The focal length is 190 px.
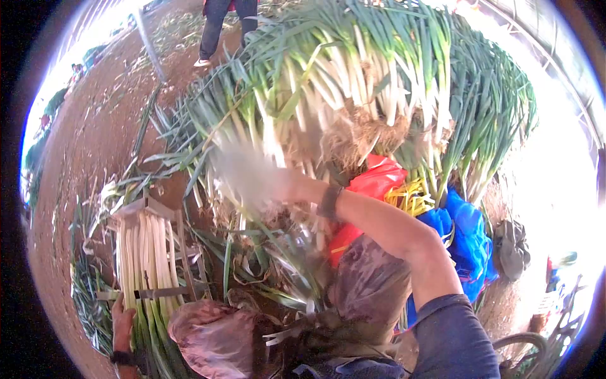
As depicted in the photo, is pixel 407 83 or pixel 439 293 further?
pixel 407 83

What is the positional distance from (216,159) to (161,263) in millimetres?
474

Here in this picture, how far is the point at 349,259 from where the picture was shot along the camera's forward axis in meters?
0.426

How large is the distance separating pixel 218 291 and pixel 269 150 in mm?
610

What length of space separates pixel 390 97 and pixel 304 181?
0.481 meters

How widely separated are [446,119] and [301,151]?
0.580m

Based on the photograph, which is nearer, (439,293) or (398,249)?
(439,293)

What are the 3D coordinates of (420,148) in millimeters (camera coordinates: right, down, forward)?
(407, -174, 672)

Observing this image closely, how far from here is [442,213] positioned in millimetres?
720

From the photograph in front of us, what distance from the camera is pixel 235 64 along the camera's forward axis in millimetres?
692

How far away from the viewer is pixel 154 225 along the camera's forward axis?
485 mm

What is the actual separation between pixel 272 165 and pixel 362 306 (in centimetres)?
48.6

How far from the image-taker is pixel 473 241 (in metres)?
0.657

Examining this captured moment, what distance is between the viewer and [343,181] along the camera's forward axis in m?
0.715

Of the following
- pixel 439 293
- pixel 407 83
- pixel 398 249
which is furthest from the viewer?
pixel 407 83

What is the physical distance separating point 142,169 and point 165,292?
84.7 centimetres

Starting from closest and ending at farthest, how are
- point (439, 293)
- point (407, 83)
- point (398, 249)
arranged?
point (439, 293), point (398, 249), point (407, 83)

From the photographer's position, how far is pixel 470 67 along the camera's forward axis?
53.0 cm

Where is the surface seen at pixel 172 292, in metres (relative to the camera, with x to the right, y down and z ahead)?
(-0.466, 0.323, 0.434)

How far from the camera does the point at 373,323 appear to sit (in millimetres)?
368

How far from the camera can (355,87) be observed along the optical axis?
578 millimetres

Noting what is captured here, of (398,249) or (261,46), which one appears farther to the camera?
(261,46)

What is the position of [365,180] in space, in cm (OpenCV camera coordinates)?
(18.5, -4.6, 71.6)
